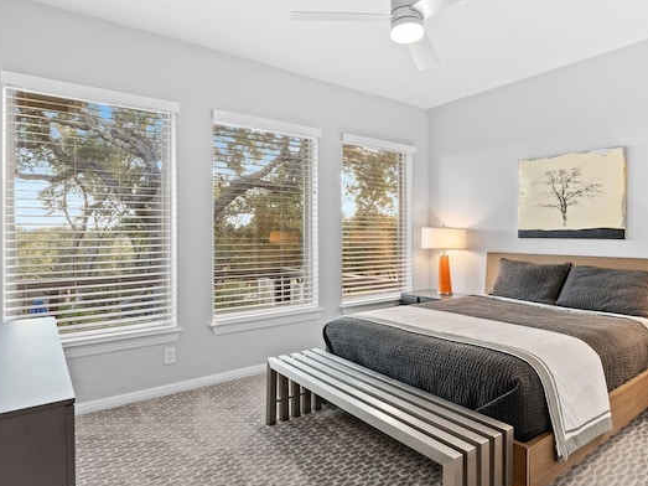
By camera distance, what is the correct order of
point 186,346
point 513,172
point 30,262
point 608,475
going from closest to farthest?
point 608,475
point 30,262
point 186,346
point 513,172

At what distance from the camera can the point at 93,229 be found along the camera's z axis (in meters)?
3.09

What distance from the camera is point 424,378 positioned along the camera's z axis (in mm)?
2321

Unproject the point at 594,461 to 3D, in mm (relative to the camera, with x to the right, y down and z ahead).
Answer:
(1437, 1162, 2306)

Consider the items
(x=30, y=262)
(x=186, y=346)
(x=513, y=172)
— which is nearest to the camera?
(x=30, y=262)

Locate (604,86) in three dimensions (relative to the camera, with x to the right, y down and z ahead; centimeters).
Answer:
(233, -130, 356)

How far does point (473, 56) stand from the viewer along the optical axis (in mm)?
3578

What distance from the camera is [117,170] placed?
3.17 meters

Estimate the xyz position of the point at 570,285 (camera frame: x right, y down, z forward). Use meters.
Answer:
(1.97, 0.34, 3.45)

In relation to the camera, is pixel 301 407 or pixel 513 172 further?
pixel 513 172

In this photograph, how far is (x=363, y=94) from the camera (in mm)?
4510

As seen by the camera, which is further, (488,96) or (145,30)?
(488,96)

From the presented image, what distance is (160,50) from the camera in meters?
3.31

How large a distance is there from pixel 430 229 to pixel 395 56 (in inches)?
70.3

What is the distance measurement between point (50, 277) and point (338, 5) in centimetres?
257

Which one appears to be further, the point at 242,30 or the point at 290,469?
the point at 242,30

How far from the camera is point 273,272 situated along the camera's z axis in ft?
13.0

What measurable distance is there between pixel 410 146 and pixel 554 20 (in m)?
2.09

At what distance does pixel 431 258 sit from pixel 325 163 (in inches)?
71.8

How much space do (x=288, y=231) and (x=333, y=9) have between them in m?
1.89

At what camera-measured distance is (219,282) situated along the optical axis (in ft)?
12.0

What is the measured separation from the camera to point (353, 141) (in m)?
4.41

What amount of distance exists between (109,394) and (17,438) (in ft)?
7.34
